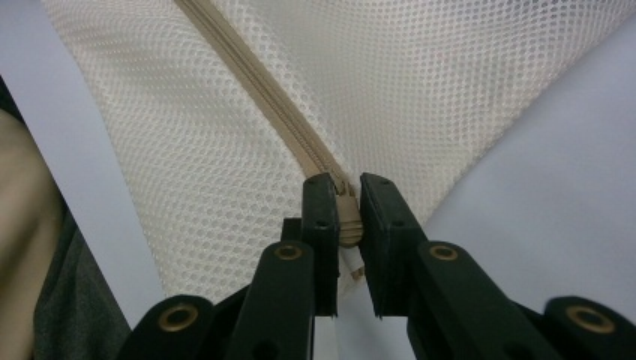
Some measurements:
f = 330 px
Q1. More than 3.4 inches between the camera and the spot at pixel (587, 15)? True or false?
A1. True

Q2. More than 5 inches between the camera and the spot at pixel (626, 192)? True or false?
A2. True

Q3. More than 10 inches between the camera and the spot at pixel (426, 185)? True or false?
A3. False

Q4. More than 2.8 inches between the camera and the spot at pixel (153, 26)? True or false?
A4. True

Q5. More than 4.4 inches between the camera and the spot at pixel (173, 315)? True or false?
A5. False

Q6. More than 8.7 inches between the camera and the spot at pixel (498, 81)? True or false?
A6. False

